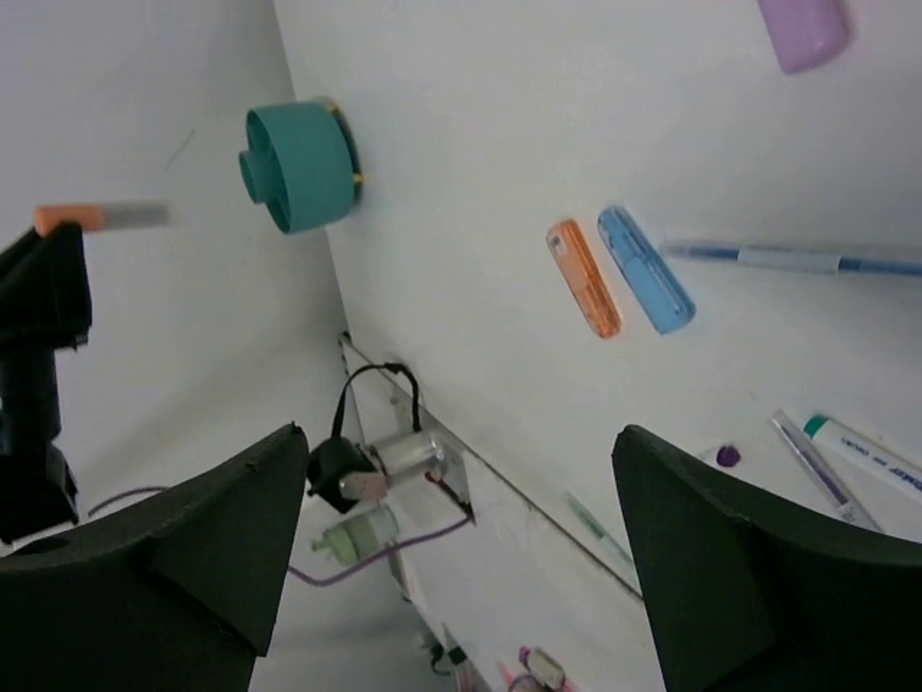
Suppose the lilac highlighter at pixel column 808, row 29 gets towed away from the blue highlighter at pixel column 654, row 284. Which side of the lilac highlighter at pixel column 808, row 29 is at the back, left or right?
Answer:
Left
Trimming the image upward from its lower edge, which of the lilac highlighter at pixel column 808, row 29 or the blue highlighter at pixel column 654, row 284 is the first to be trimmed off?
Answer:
The blue highlighter
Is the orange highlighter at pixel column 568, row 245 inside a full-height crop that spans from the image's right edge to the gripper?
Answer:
Yes
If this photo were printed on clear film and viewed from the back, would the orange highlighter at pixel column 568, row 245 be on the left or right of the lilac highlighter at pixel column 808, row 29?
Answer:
Right
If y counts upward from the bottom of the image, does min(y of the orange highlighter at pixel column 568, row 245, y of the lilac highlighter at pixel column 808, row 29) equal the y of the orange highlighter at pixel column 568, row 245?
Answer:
Yes
